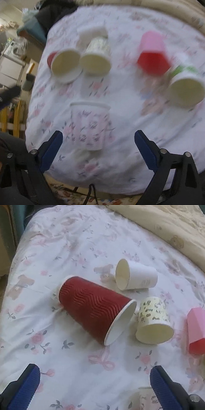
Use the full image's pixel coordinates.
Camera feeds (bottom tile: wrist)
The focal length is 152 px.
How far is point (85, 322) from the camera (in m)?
0.241
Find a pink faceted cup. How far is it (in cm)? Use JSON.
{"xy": [200, 331], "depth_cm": 25.0}
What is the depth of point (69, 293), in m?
0.249
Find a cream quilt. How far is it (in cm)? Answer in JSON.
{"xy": [204, 229], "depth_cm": 56.2}
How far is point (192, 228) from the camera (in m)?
0.477
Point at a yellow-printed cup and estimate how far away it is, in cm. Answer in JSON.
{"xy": [154, 320], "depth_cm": 23.7}
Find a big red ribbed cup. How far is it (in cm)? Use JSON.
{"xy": [94, 308], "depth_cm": 22.4}
